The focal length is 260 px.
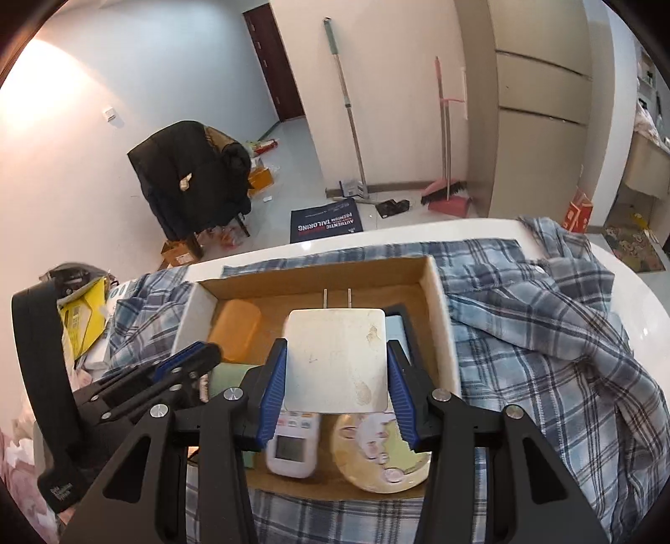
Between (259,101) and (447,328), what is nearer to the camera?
(447,328)

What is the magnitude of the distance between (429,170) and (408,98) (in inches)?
19.01

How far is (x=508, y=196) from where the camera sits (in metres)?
0.99

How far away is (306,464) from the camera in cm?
15.3

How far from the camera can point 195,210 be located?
1.22m

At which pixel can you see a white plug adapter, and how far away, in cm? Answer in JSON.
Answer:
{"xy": [335, 359], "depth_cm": 10.8}

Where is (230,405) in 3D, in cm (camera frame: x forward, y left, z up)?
(7.0, 3.3, -4.0)

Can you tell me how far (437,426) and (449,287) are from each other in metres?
0.19

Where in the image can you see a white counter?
(639, 301)

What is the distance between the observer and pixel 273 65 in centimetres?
284.3

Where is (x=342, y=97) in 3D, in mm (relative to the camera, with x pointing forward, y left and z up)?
(1164, -46, 1002)

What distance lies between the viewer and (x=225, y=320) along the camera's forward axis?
0.24 m

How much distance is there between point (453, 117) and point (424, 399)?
155.6 centimetres

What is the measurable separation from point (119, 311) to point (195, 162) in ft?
3.55

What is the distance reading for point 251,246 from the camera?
1.59 metres

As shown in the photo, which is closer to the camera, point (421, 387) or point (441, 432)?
point (441, 432)

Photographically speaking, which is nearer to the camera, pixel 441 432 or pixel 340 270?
pixel 441 432

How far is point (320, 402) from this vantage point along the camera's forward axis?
10.0 cm

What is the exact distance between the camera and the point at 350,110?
3.923ft
